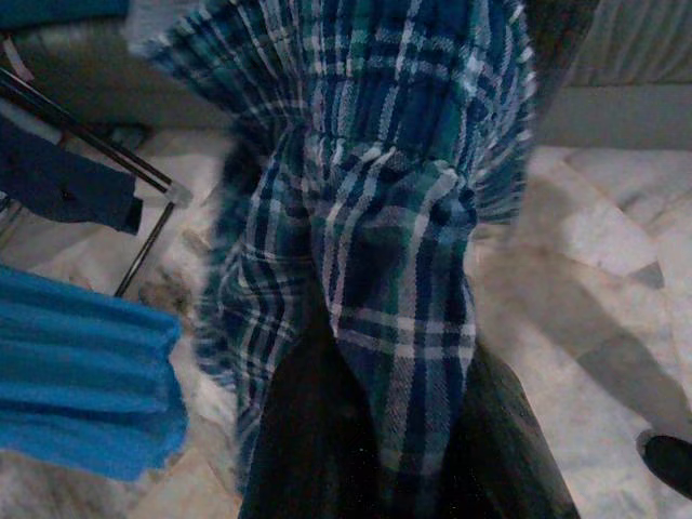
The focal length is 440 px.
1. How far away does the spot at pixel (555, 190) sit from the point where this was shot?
0.867 m.
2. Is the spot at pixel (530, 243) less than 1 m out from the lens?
Yes.
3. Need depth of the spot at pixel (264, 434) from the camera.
0.060 m.
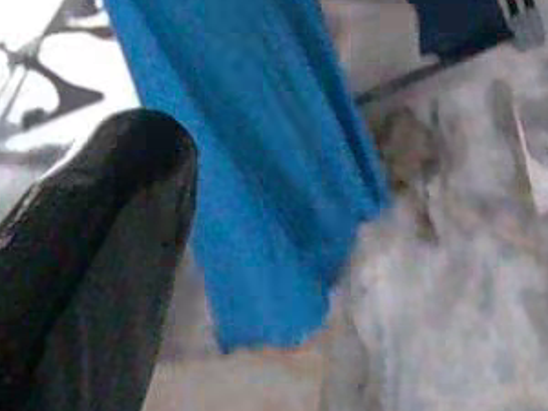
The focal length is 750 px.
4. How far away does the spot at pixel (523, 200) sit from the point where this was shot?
0.974 m.
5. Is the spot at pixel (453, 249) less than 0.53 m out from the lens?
No.
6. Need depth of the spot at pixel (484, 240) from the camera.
0.953 m.
